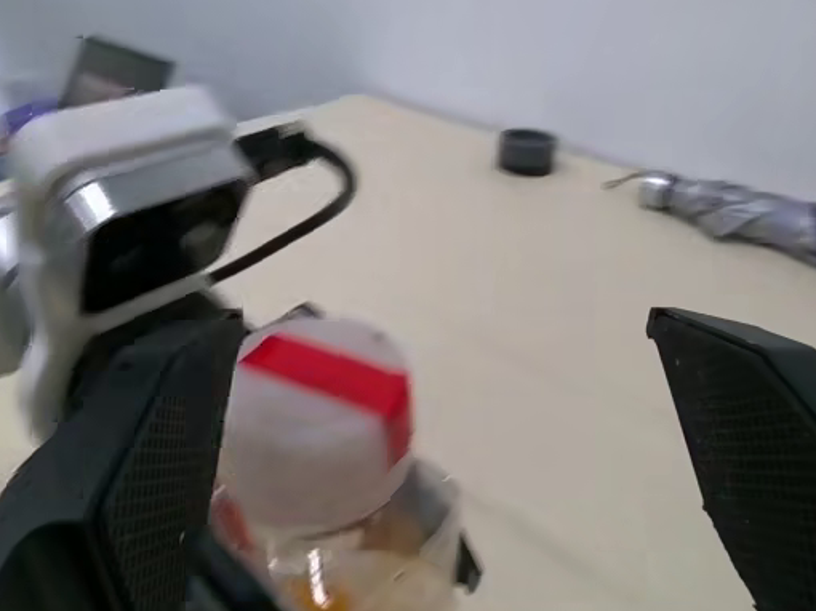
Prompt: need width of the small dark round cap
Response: about 5.7 centimeters

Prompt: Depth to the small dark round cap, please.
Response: about 65.3 centimeters

